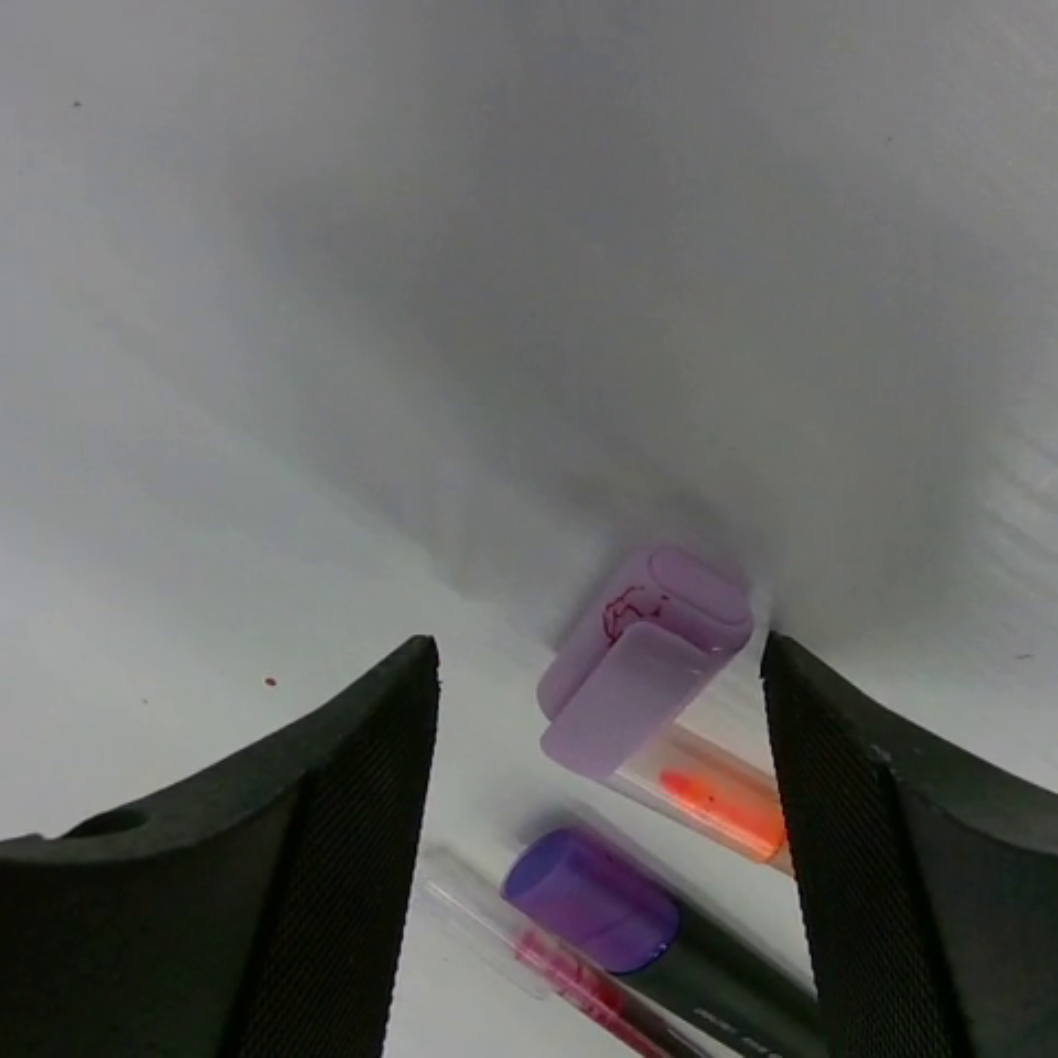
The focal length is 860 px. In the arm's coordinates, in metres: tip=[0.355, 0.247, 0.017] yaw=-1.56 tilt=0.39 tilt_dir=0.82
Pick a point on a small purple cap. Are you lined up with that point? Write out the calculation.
Small purple cap: at (578, 887)
Going straight down, the gripper lands at: (599, 651)
Error right in the image: about -0.005 m
Error up in the image: about -0.065 m
Image right, in the arm's axes = (cos(yaw), sin(yaw)) = (cos(-1.56), sin(-1.56)) = (0.011, -1.000)
Image up, in the arm's axes = (-sin(yaw), cos(yaw)) = (1.000, 0.011)
Move = error right * image right + error up * image up = -0.005 * (0.011, -1.000) + (-0.065) * (1.000, 0.011) = (-0.065, 0.004) m
New position = tip + move = (0.355, 0.247) + (-0.065, 0.004) = (0.290, 0.251) m
Distance to move = sqrt((-0.065)^2 + 0.004^2) = 0.065 m
Lined up (within 0.02 m)? 0.065 >= 0.02, so no
